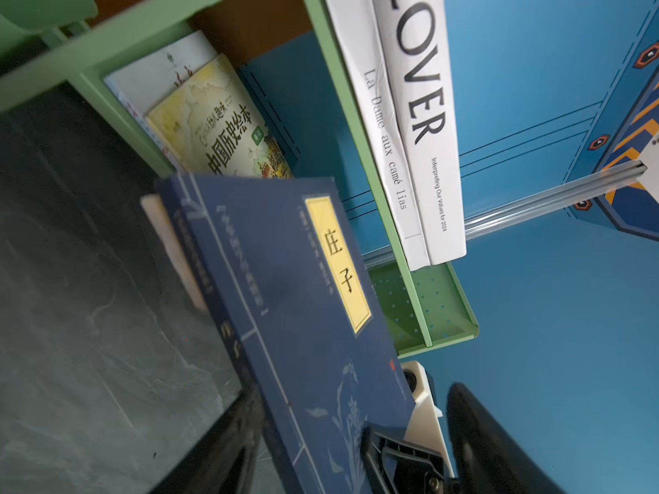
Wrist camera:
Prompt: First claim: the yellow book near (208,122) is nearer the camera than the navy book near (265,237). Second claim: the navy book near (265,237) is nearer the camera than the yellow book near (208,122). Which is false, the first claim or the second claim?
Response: the first claim

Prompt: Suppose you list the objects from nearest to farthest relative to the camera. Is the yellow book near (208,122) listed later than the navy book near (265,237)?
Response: yes

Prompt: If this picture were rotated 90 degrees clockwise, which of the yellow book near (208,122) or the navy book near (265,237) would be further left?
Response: the navy book

